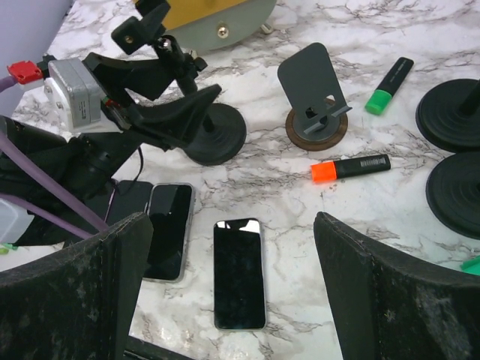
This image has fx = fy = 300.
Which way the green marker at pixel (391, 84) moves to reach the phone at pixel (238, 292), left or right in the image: left.
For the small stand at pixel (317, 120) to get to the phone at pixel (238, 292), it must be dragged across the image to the left.
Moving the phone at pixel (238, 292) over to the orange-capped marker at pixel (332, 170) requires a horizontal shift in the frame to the right.
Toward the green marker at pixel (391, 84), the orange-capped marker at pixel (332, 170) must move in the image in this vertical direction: up.
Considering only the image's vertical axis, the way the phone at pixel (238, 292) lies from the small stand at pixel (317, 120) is down.
